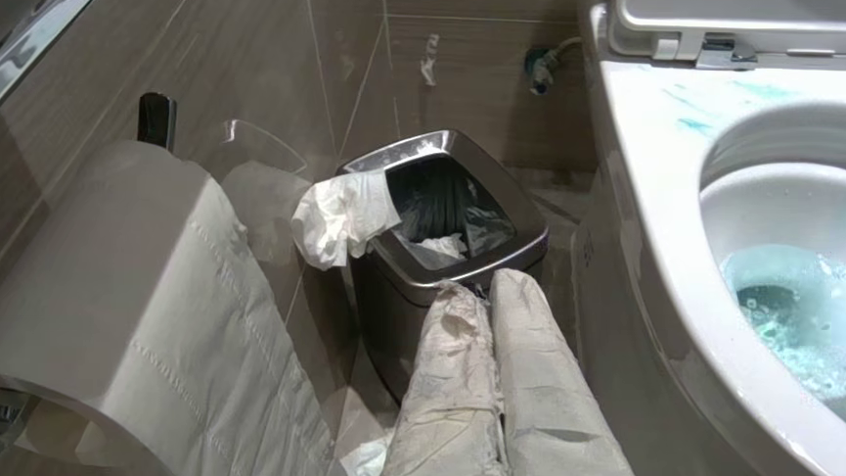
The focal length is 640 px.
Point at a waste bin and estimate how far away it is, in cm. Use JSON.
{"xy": [469, 232], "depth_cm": 79.9}
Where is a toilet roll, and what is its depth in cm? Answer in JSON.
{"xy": [131, 328], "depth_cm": 20.8}
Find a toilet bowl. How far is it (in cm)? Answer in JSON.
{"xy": [779, 168], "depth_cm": 63.0}
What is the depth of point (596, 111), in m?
0.63
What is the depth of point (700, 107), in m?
0.58
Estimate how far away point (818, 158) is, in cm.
62.4
